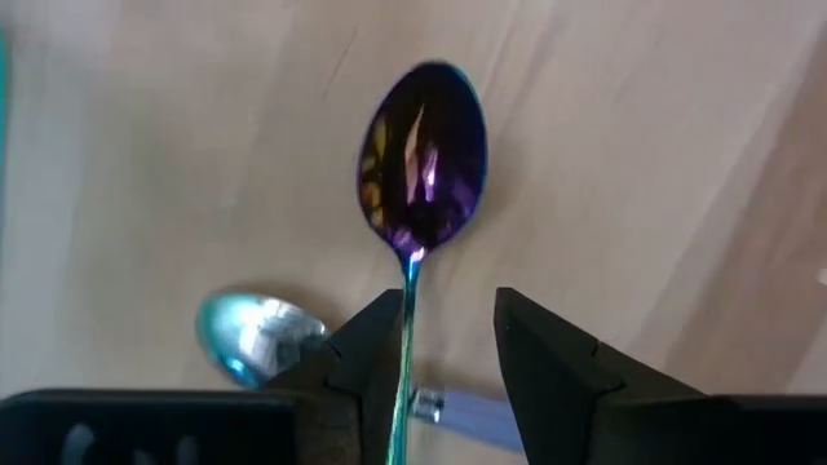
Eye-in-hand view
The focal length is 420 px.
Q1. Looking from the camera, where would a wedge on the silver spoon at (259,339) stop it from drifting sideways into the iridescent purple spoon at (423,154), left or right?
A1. right

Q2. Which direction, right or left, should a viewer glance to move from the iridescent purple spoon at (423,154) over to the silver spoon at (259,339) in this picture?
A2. left

